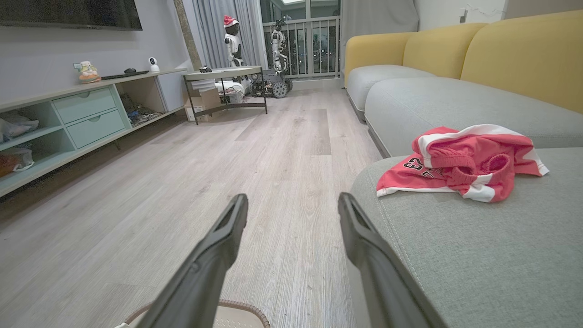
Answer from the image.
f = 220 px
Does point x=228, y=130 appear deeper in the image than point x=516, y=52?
Yes
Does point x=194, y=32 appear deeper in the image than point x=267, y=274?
Yes
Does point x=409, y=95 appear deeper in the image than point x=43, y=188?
No
